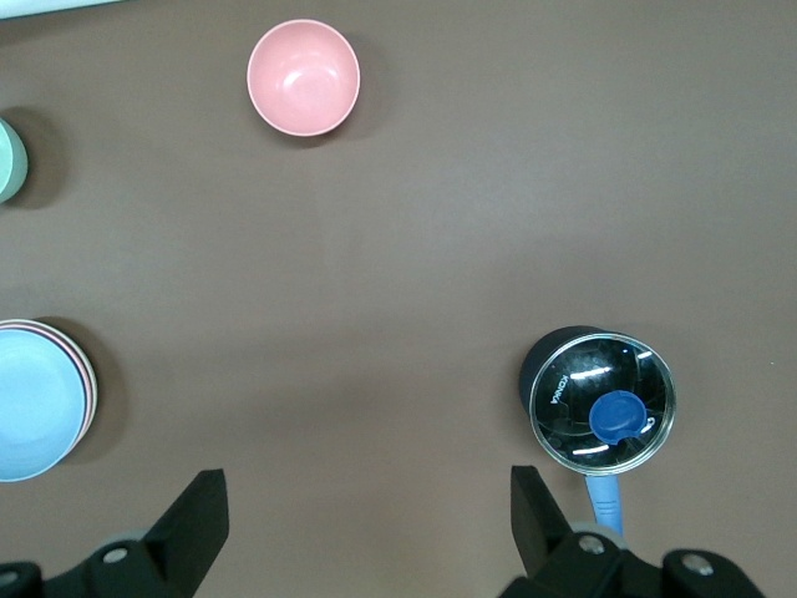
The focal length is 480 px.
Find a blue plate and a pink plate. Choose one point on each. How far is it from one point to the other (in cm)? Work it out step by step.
Blue plate: at (42, 395), depth ≈ 64.5 cm
Pink plate: at (303, 74), depth ≈ 62.1 cm
Difference in the image plane ≈ 55.3 cm
Depth difference = 64.5 - 62.1 = 2.4 cm
Distance = √(difference in the image plane² + depth difference²) = √(55.3² + 2.4²) = 55.4 cm
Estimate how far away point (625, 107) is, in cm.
61.6
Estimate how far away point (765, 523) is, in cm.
66.2
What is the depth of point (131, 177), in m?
0.649
